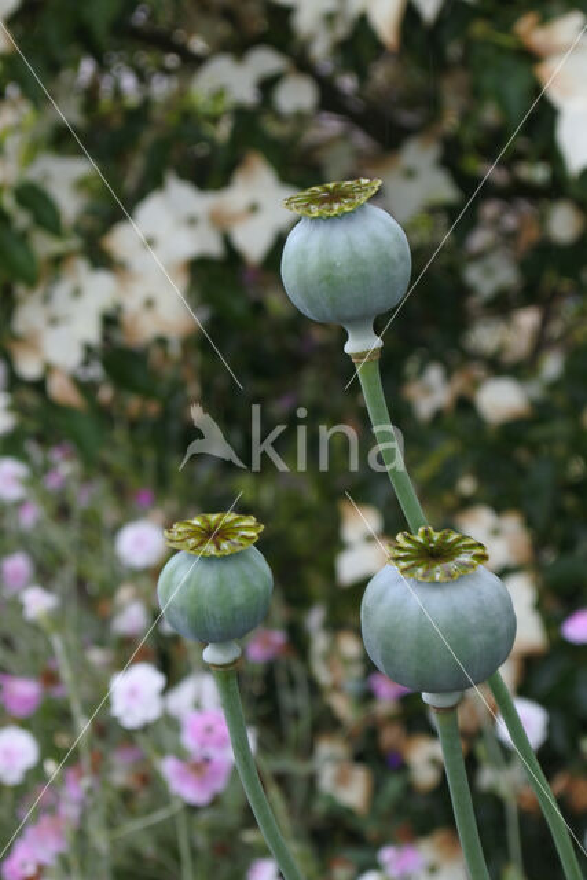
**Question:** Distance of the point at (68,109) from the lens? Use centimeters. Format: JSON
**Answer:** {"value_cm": 101.7}

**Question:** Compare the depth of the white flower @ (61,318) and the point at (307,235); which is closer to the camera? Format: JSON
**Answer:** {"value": "point at (307,235)"}

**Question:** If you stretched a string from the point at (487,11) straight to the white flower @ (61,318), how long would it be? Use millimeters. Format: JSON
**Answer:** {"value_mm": 304}

